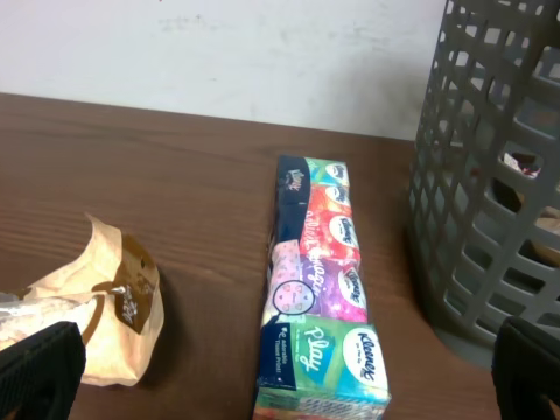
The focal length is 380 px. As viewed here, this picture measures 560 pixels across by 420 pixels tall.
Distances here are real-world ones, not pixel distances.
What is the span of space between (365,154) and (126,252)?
1.280ft

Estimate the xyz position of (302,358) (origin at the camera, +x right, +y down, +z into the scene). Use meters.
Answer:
(0.012, 0.083, 0.211)

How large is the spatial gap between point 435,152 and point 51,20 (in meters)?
0.573

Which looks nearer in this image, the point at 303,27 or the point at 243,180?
the point at 243,180

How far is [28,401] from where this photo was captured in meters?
0.074

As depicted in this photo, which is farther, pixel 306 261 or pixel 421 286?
pixel 421 286

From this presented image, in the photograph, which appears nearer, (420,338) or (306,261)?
(306,261)

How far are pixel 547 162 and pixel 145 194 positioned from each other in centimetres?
36.5

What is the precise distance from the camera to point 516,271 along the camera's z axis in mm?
231

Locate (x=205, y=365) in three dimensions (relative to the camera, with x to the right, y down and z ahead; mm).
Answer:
(-52, 109, 261)

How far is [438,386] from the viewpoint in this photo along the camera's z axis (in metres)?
0.271

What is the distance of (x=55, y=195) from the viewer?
398mm

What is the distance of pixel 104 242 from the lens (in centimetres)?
29.0

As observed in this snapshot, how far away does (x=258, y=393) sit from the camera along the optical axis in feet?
0.663

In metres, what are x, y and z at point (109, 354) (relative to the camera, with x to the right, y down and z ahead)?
(-0.099, 0.083, 0.213)

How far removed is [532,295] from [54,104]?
665 mm

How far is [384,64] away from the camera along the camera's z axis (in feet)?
1.838

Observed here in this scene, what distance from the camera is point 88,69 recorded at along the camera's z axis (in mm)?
584

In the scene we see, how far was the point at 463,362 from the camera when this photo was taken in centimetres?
29.2

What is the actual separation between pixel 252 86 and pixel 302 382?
1.585 ft

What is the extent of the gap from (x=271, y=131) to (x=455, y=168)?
1.210ft

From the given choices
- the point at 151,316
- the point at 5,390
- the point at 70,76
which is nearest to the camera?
the point at 5,390

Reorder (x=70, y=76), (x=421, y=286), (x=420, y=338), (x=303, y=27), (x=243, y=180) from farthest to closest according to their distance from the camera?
(x=70, y=76) → (x=303, y=27) → (x=243, y=180) → (x=421, y=286) → (x=420, y=338)
